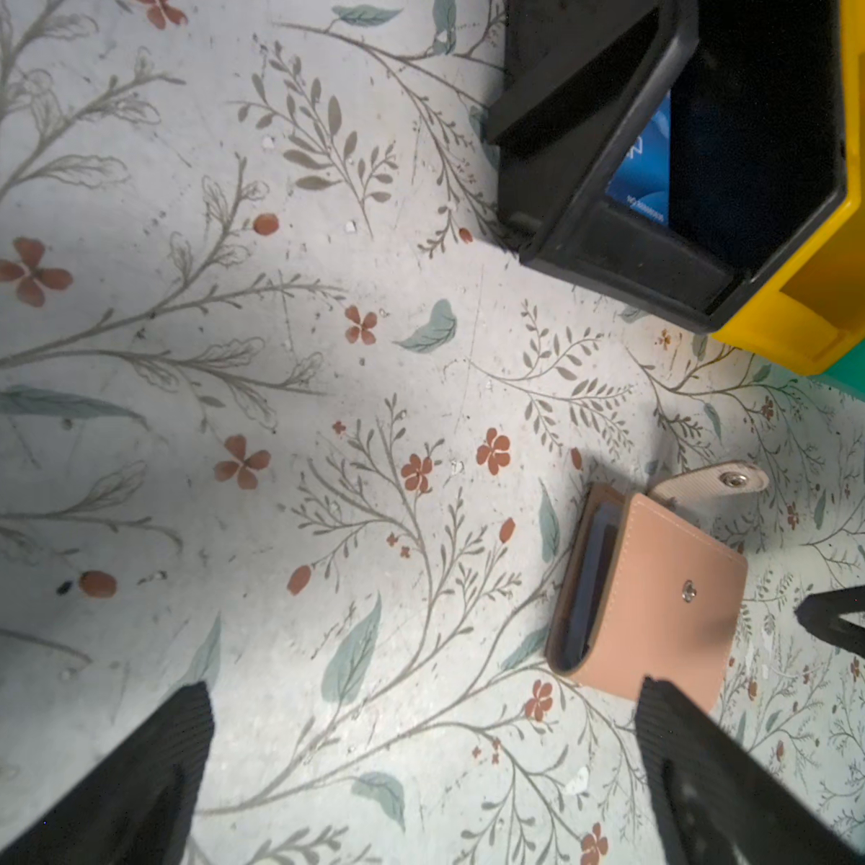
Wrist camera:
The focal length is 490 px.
Which way, left or right, should the blue credit card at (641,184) be dragged across the image to reach the yellow bin at (857,268)?
=> Right.
Avoiding the yellow bin at (857,268): gripper up or down in frame?
=> Down.
